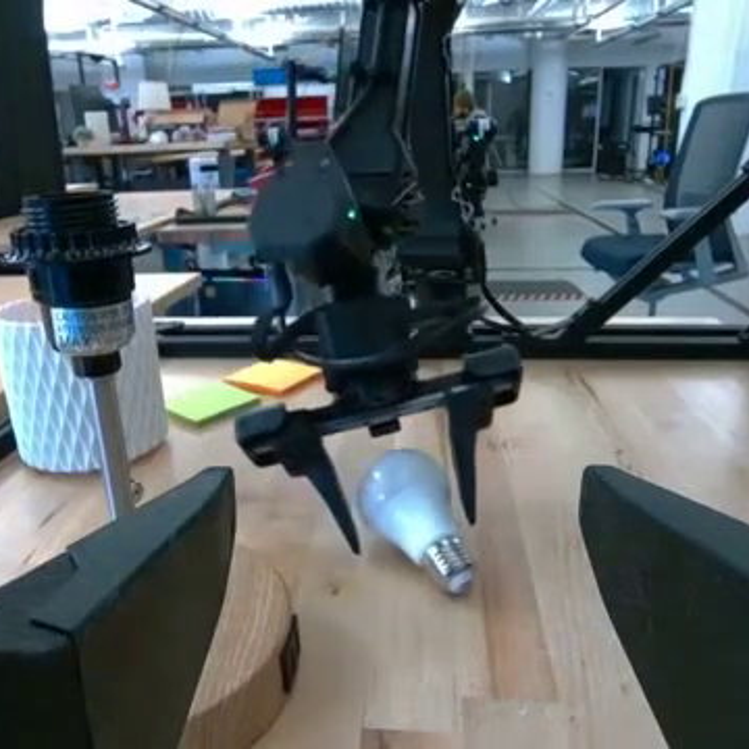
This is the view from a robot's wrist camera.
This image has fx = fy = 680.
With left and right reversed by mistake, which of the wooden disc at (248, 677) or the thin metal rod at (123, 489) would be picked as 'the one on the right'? the thin metal rod
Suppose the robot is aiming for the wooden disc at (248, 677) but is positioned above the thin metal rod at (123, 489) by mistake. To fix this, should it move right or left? right
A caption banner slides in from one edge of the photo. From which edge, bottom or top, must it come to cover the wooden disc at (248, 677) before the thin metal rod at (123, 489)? bottom
